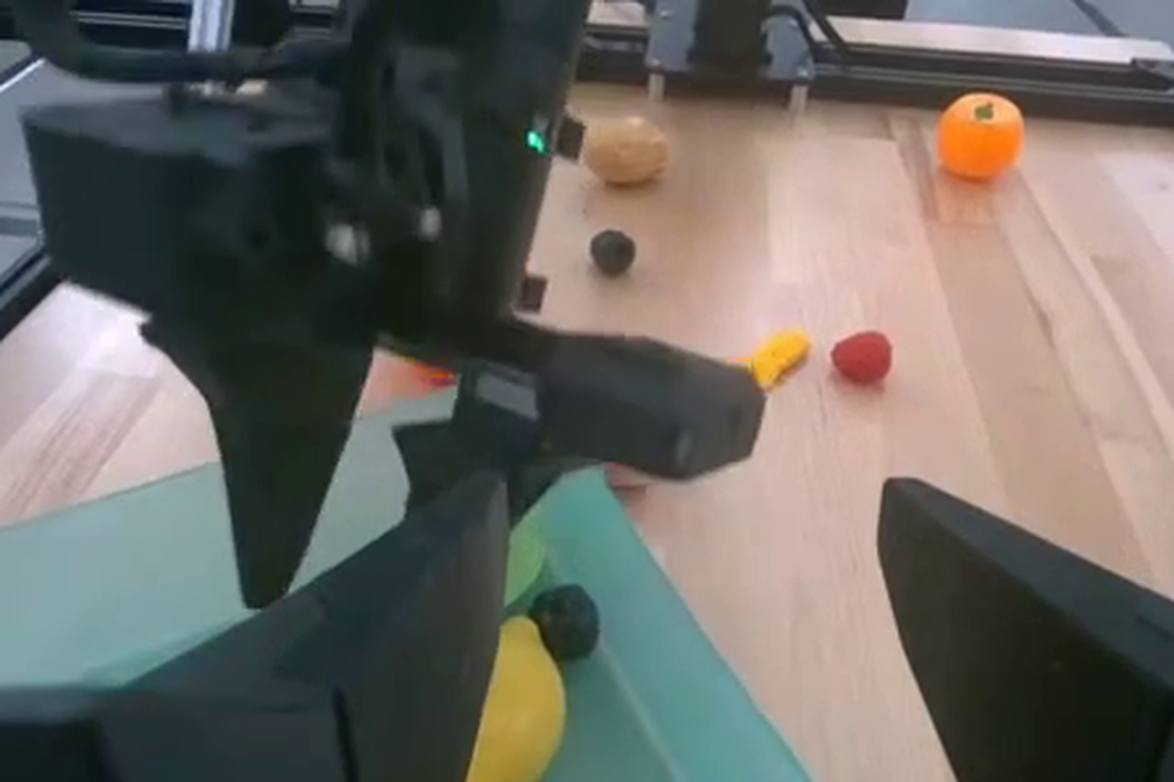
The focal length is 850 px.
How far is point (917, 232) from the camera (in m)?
0.506
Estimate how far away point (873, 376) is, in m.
0.399
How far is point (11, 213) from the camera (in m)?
1.934
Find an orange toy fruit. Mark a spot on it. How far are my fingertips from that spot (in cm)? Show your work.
Where the fingertips would meet: at (704, 525), depth ≈ 10.9 cm
Orange toy fruit: at (983, 116), depth ≈ 53.1 cm
Ahead = object depth - fingertip depth = 53.1 - 10.9 = 42.2 cm
Right of the fingertips ≈ 21.7 cm
Down from the fingertips ≈ -18.5 cm
Distance = sqrt(ahead^2 + right^2 + down^2) = sqrt(42.2^2 + 21.7^2 + (-18.5)^2) = 50.9 cm
